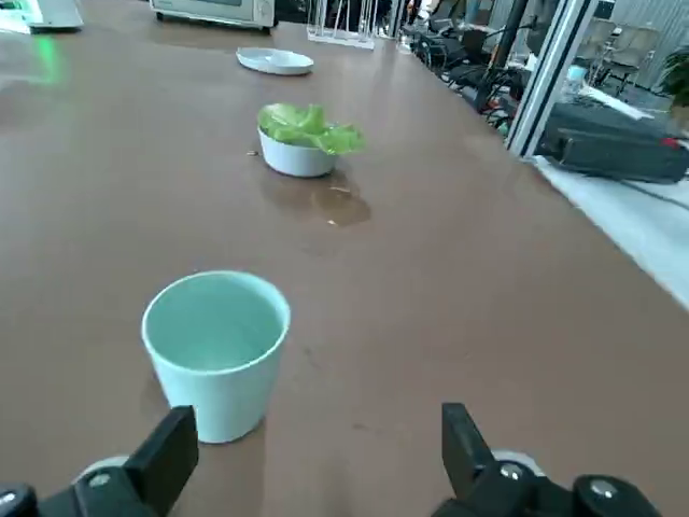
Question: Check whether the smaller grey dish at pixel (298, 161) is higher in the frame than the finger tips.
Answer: Yes.

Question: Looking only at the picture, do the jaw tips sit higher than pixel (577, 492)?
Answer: Yes.

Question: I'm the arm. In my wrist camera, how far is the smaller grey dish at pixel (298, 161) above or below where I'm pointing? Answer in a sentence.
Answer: In the gripper's own frame, the smaller grey dish at pixel (298, 161)'s up/down displacement from the approach line is 13.6 cm up.

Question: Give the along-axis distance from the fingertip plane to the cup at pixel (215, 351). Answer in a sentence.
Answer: The axial distance from the jaws to the cup at pixel (215, 351) is 11.9 cm.

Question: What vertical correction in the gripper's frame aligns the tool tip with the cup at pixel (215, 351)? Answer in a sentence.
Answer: The gripper's vertical error to the cup at pixel (215, 351), expressed in its own frame, is 2.0 cm down.

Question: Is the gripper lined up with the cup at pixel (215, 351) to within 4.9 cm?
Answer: no

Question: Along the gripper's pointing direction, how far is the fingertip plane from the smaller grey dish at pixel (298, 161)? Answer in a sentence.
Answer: In the gripper's forward direction, the gap from the tips to the smaller grey dish at pixel (298, 161) measures 39.2 cm.

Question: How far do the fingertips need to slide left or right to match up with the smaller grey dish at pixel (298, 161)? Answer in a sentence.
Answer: The sideways correction needed to align the end effector with the smaller grey dish at pixel (298, 161) is 5.3 cm to the left.

